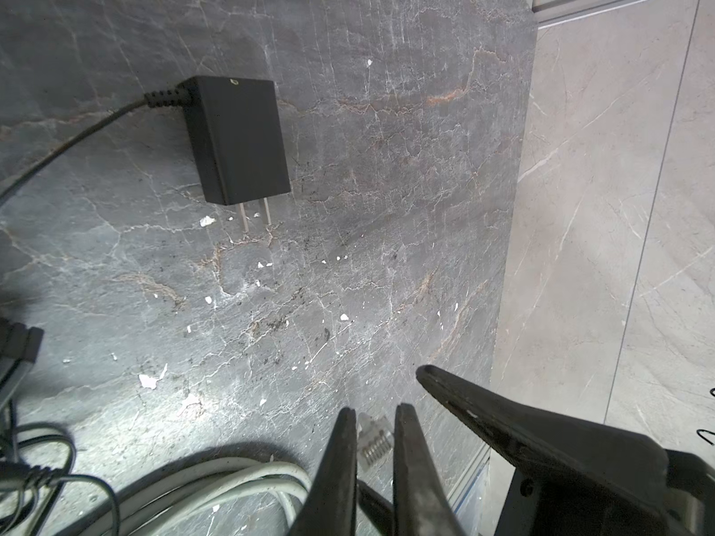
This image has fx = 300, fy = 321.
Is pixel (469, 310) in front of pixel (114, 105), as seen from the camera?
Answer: Nope
